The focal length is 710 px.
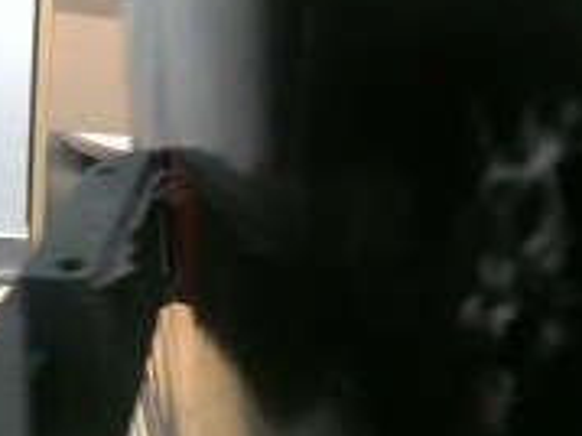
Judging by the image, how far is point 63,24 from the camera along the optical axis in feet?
4.424

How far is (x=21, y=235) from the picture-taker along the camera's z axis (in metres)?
1.504

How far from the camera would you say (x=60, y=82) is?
140.3cm

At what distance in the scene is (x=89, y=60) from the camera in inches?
55.03

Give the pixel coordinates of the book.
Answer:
[570,229]
